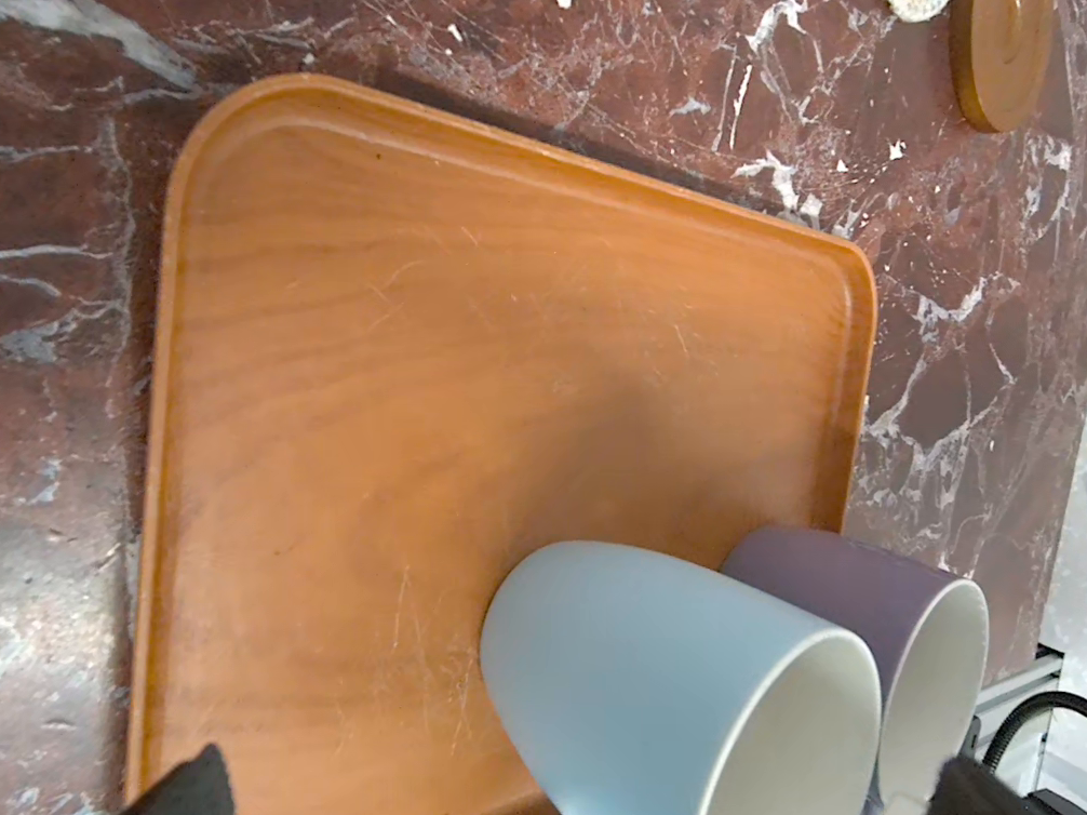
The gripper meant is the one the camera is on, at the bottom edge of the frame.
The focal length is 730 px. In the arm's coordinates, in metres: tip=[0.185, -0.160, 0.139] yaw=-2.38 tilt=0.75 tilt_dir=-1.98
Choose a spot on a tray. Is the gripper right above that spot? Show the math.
Tray: at (441, 302)
Going straight down, the gripper lands at: (248, 515)
Offset right in the picture ≈ 0.058 m
Offset up in the picture ≈ 0.048 m
Picture right, in the arm's axes = (cos(yaw), sin(yaw)) = (cos(-2.38), sin(-2.38)) = (-0.724, -0.690)
Picture up, in the arm's axes = (-sin(yaw), cos(yaw)) = (0.690, -0.724)
Move = offset right · picture right + offset up · picture up = 0.058 · (-0.724, -0.690) + 0.048 · (0.690, -0.724) = (-0.009, -0.075) m
New position = tip + move = (0.185, -0.160) + (-0.009, -0.075) = (0.176, -0.235) m
Distance to move = √((-0.009)² + (-0.075)²) = 0.076 m
Lined up (within 0.02 m)? 0.076 ≥ 0.02, so no
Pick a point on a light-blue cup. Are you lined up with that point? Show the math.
Light-blue cup: at (621, 704)
Going straight down, the gripper lands at: (248, 515)
Offset right in the picture ≈ 0.073 m
Offset up in the picture ≈ -0.050 m
Picture right, in the arm's axes = (cos(yaw), sin(yaw)) = (cos(-2.38), sin(-2.38)) = (-0.724, -0.690)
Picture up, in the arm's axes = (-sin(yaw), cos(yaw)) = (0.690, -0.724)
Move = offset right · picture right + offset up · picture up = 0.073 · (-0.724, -0.690) + (-0.050) · (0.690, -0.724) = (-0.087, -0.014) m
New position = tip + move = (0.185, -0.160) + (-0.087, -0.014) = (0.098, -0.174) m
Distance to move = √((-0.087)² + (-0.014)²) = 0.088 m
Lined up (within 0.02 m)? 0.088 ≥ 0.02, so no
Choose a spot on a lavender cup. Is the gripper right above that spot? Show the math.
Lavender cup: at (835, 574)
Going straight down, the gripper lands at: (248, 515)
Offset right in the picture ≈ 0.203 m
Offset up in the picture ≈ -0.058 m
Picture right, in the arm's axes = (cos(yaw), sin(yaw)) = (cos(-2.38), sin(-2.38)) = (-0.724, -0.690)
Picture up, in the arm's axes = (-sin(yaw), cos(yaw)) = (0.690, -0.724)
Move = offset right · picture right + offset up · picture up = 0.203 · (-0.724, -0.690) + (-0.058) · (0.690, -0.724) = (-0.187, -0.098) m
New position = tip + move = (0.185, -0.160) + (-0.187, -0.098) = (-0.002, -0.258) m
Distance to move = √((-0.187)² + (-0.098)²) = 0.211 m
Lined up (within 0.02 m)? 0.211 ≥ 0.02, so no
